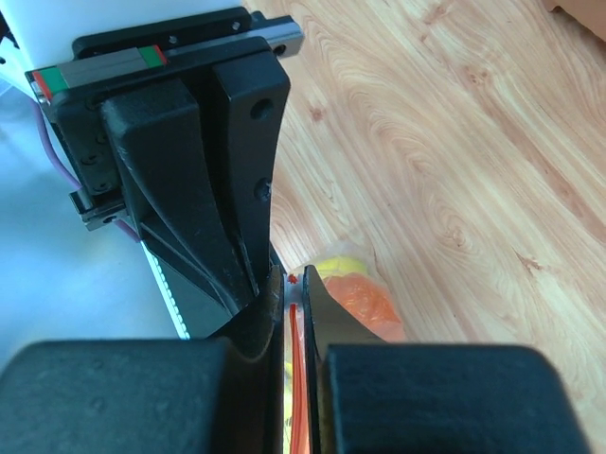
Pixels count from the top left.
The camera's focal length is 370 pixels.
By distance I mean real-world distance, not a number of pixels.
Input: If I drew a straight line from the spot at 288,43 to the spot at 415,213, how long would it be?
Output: Approximately 10.9 in.
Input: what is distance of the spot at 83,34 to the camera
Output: 3.4 in.
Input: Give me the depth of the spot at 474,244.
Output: 13.4 in or so.
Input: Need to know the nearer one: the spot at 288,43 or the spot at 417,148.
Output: The spot at 288,43 is closer to the camera.
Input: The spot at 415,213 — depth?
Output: Roughly 14.2 in.
